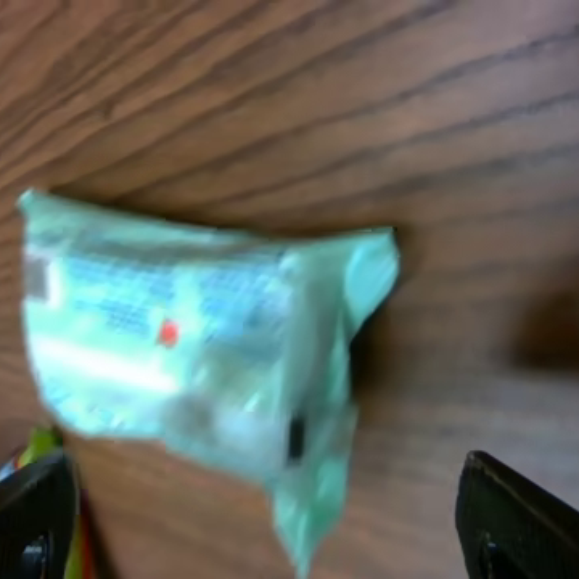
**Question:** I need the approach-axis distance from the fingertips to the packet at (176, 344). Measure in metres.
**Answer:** About 0.031 m.

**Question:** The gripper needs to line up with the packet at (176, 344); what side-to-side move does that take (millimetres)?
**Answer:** 20 mm to the left.

